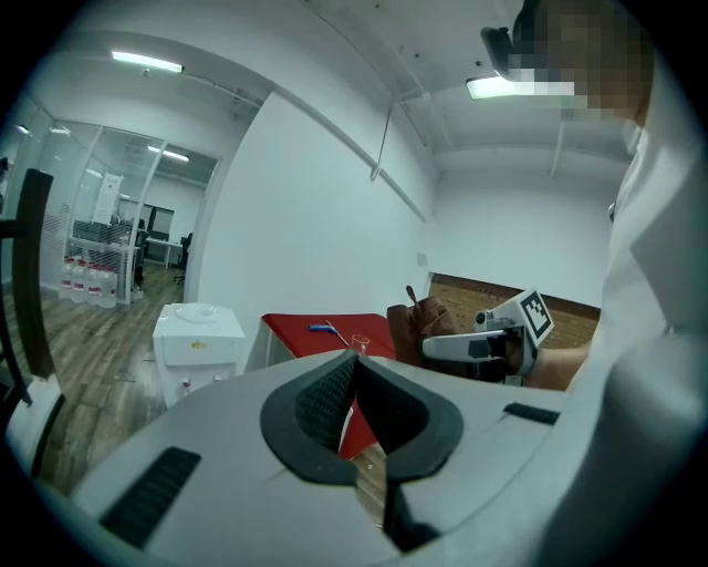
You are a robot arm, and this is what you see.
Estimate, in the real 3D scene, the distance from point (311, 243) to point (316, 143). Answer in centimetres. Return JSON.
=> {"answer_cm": 69.7}
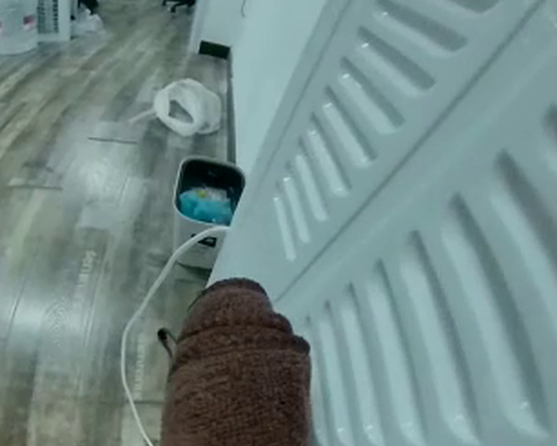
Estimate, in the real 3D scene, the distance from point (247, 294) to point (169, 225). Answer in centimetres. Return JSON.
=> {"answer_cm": 78.0}
